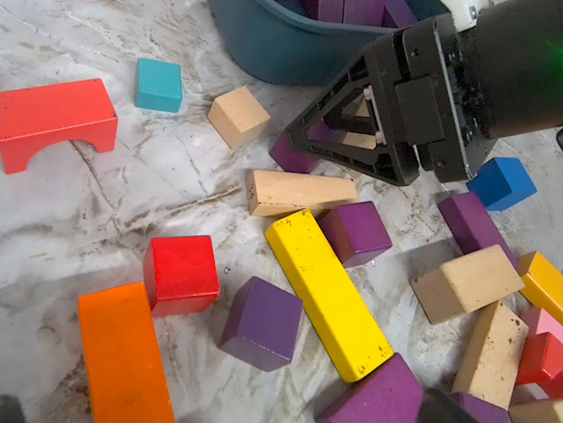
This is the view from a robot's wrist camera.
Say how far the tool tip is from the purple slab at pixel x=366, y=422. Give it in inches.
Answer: 5.2 inches
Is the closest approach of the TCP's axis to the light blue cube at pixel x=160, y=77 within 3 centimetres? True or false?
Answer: False
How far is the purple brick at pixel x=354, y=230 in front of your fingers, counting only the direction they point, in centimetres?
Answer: 12.6 centimetres
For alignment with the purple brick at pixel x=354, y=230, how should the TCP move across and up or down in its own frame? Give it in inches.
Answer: Right: 2.9 inches / down: 1.4 inches
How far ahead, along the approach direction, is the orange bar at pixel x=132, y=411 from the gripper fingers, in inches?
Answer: 1.4 inches
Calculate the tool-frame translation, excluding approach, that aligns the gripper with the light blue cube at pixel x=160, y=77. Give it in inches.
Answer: Left: 1.6 inches / up: 1.2 inches
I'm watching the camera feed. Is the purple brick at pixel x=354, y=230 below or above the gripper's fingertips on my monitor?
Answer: Above
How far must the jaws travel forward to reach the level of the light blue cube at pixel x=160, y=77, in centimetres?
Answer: 19.0 centimetres
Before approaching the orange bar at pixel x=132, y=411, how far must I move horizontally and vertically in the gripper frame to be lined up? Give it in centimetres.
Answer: Left: 3.5 centimetres / down: 5.2 centimetres
